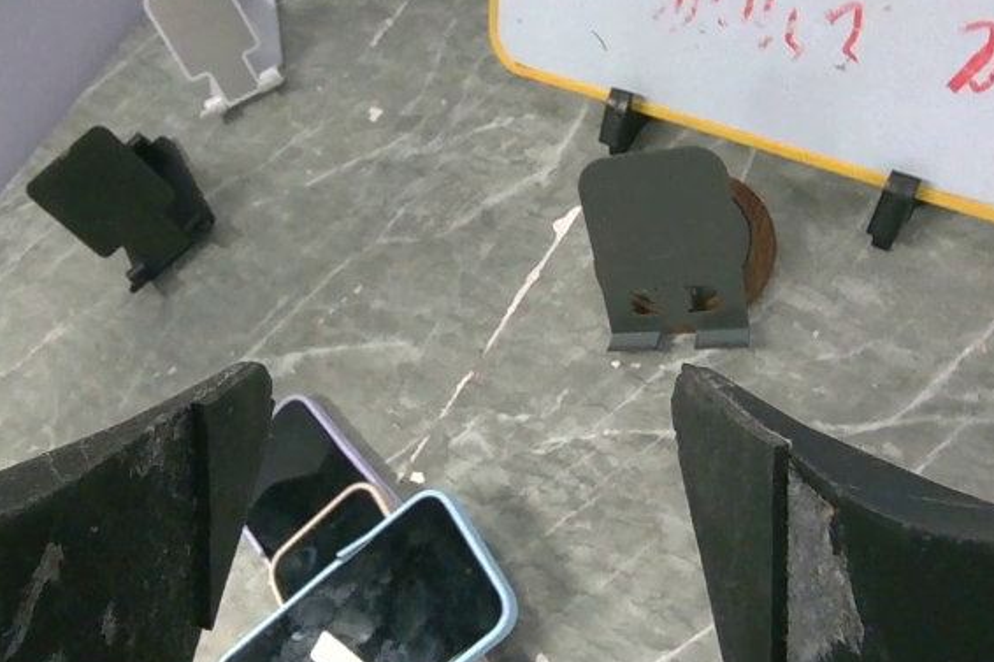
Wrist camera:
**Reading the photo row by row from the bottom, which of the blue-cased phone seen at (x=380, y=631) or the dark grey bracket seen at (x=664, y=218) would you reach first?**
The blue-cased phone.

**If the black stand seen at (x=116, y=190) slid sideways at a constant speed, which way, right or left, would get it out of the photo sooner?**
Left.

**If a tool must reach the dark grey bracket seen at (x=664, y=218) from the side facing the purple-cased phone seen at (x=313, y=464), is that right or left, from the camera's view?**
Left.

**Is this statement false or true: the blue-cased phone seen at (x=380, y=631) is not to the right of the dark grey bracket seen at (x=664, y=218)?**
True.

